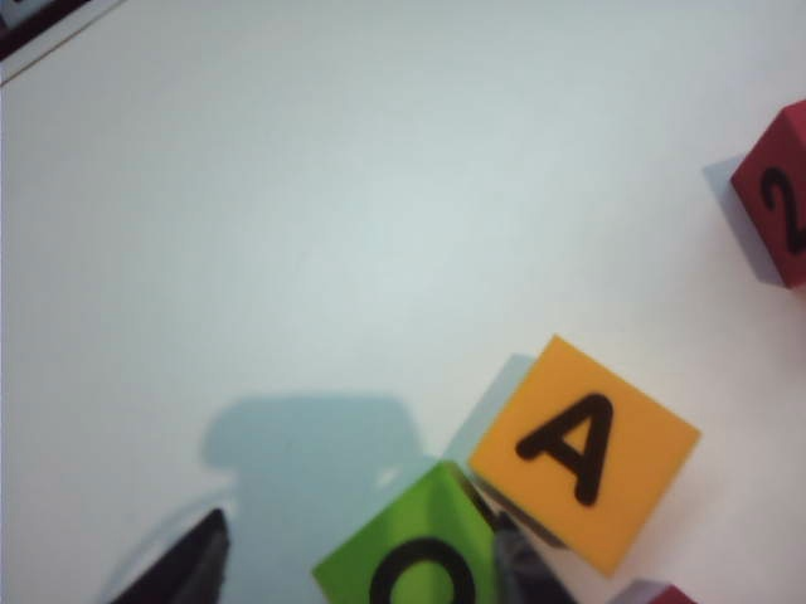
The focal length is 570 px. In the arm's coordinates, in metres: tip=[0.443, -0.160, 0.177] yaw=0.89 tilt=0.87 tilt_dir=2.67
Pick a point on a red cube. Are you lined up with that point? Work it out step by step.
Red cube: pixel (780, 194)
Spot straight below the gripper: (444, 522)
Error right in the image ~ 0.116 m
Error up in the image ~ 0.112 m
Image right, in the arm's axes = (cos(yaw), sin(yaw)) = (cos(0.89), sin(0.89)) = (0.629, 0.777)
Image up, in the arm's axes = (-sin(yaw), cos(yaw)) = (-0.777, 0.629)
Move = error right * image right + error up * image up = 0.116 * (0.629, 0.777) + 0.112 * (-0.777, 0.629) = (-0.014, 0.161) m
Goal = tip + move = (0.443, -0.160) + (-0.014, 0.161) = (0.429, 0.001) m
Distance to move = sqrt((-0.014)**2 + 0.161**2) = 0.162 m
Lined up (within 0.02 m)? 0.162 >= 0.02, so no
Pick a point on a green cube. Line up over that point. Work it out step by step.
Green cube: pixel (416, 559)
Spot straight below the gripper: (444, 522)
Error right in the image ~ -0.009 m
Error up in the image ~ -0.010 m
Image right, in the arm's axes = (cos(yaw), sin(yaw)) = (cos(0.89), sin(0.89)) = (0.629, 0.777)
Image up, in the arm's axes = (-sin(yaw), cos(yaw)) = (-0.777, 0.629)
Move = error right * image right + error up * image up = -0.009 * (0.629, 0.777) + (-0.010) * (-0.777, 0.629) = (0.002, -0.013) m
Goal = tip + move = (0.443, -0.160) + (0.002, -0.013) = (0.445, -0.173) m
Distance to move = sqrt(0.002**2 + (-0.013)**2) = 0.013 m
Lined up before the move (within 0.02 m)? 0.013 < 0.02, so yes
